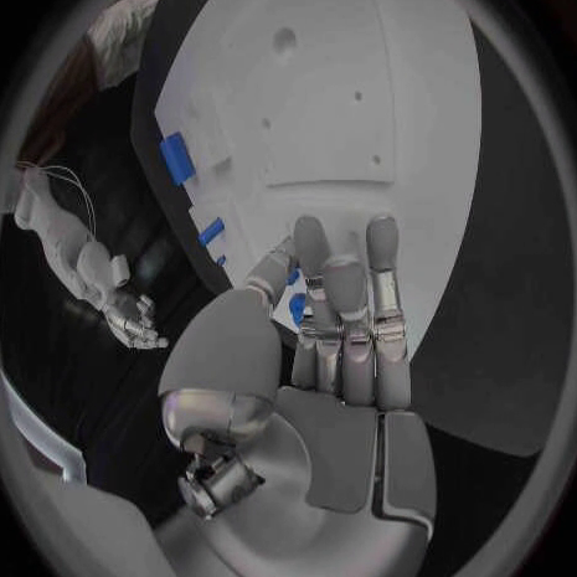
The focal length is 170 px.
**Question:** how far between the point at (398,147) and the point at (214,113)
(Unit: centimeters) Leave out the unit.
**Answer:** 16

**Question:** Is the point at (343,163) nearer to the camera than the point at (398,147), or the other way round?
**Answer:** point at (398,147)

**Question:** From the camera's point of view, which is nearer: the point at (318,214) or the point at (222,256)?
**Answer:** point at (318,214)

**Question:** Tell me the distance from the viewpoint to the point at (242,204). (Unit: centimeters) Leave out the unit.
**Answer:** 19

